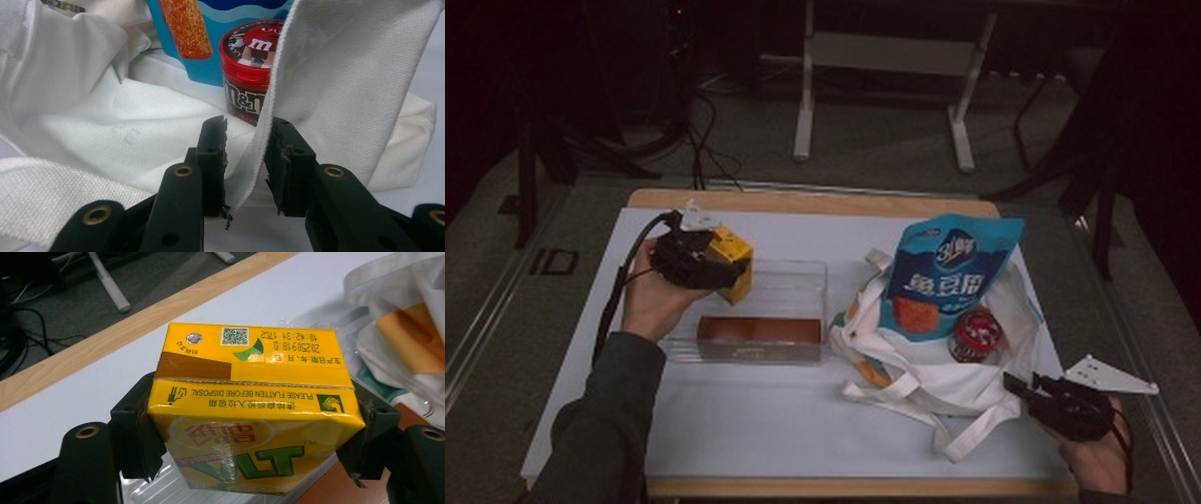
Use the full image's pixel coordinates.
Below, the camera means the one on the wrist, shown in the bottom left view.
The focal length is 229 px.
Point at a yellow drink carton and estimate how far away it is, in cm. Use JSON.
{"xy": [252, 409], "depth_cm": 7.1}
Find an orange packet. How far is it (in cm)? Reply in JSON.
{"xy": [409, 335], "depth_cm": 23.2}
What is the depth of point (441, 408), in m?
0.22
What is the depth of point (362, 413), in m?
0.07
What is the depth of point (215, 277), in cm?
44.0
